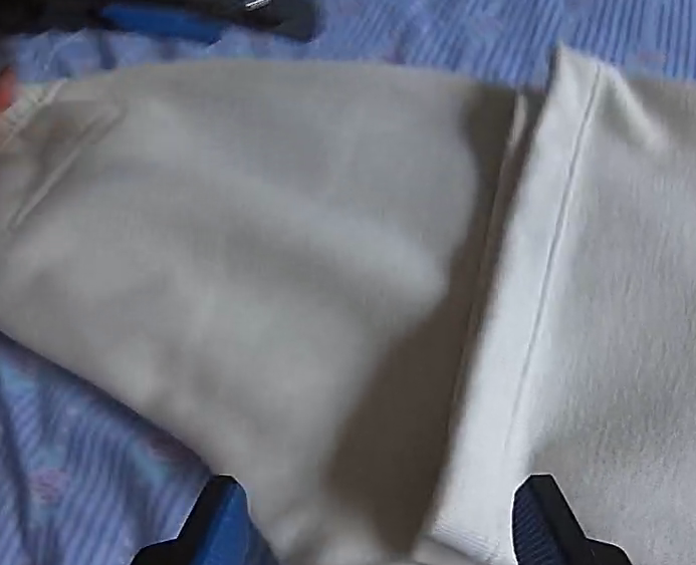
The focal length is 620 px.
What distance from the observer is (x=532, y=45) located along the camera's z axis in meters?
0.39

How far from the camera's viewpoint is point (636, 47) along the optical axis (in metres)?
0.37

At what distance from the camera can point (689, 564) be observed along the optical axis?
205 mm

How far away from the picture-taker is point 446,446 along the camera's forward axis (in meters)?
0.24

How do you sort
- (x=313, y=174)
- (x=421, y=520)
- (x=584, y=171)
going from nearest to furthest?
(x=421, y=520) < (x=584, y=171) < (x=313, y=174)

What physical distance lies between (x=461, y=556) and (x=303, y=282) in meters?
0.16

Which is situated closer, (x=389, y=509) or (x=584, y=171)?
(x=389, y=509)

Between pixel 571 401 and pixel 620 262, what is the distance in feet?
0.26

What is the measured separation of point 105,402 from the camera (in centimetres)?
31.1

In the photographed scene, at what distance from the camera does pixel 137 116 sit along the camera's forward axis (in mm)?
377

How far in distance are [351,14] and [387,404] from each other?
320mm

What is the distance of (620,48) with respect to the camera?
0.37 m

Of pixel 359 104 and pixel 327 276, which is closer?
pixel 327 276

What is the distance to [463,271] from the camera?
0.30 m

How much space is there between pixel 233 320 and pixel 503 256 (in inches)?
5.35

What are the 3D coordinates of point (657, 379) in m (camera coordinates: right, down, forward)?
(0.139, 0.043, 0.251)

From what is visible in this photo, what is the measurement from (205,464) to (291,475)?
0.05 m

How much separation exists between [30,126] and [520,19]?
35.4 cm

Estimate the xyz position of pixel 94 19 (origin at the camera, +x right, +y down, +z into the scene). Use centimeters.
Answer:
(-7.1, -7.4, 15.3)

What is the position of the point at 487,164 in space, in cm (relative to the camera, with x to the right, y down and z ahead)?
(7.5, -6.4, 32.5)

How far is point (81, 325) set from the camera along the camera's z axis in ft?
1.05

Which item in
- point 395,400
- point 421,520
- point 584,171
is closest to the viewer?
point 421,520
